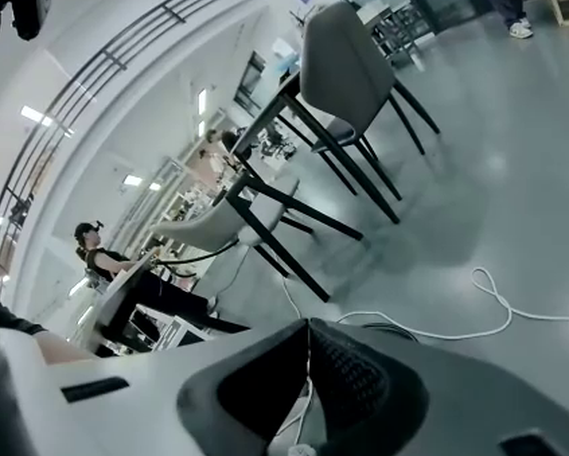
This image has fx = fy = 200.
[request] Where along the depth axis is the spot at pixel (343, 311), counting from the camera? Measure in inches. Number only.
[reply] 31.1
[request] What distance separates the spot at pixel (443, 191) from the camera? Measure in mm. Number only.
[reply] 701
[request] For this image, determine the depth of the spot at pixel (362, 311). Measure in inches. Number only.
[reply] 28.4
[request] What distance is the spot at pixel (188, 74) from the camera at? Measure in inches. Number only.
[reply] 128.9
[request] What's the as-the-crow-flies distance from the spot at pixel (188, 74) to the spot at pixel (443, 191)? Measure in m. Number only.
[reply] 4.614
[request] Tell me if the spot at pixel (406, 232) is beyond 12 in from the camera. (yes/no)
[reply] yes
